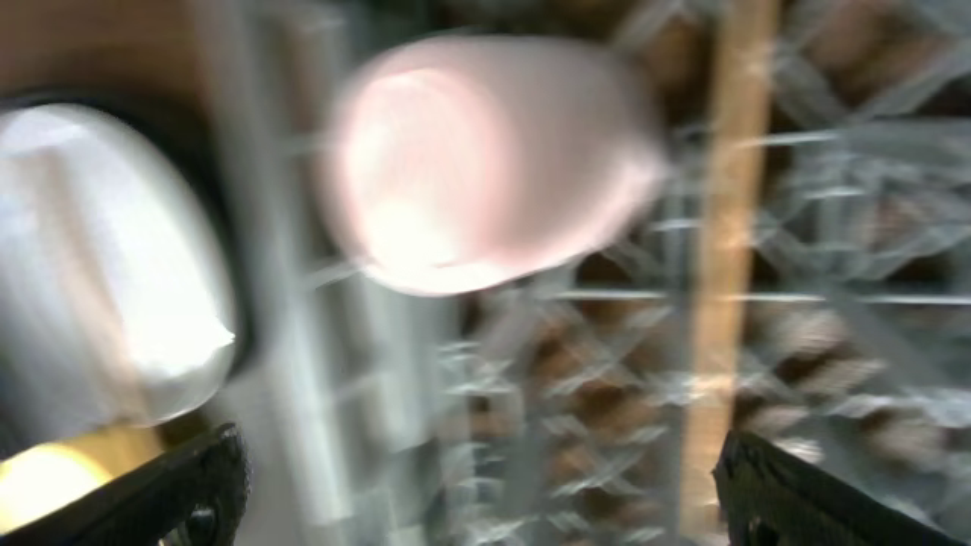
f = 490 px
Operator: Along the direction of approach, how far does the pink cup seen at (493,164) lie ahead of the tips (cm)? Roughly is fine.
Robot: 3
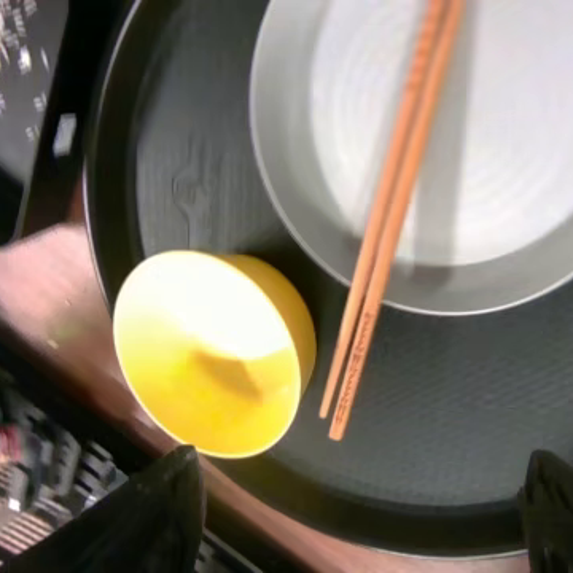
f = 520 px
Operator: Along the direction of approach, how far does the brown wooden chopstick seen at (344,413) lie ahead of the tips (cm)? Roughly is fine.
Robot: 15
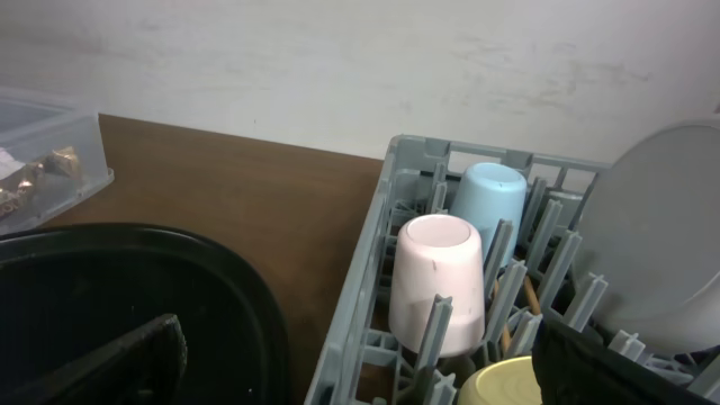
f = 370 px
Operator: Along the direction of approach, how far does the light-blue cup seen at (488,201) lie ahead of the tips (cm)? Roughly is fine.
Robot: 23
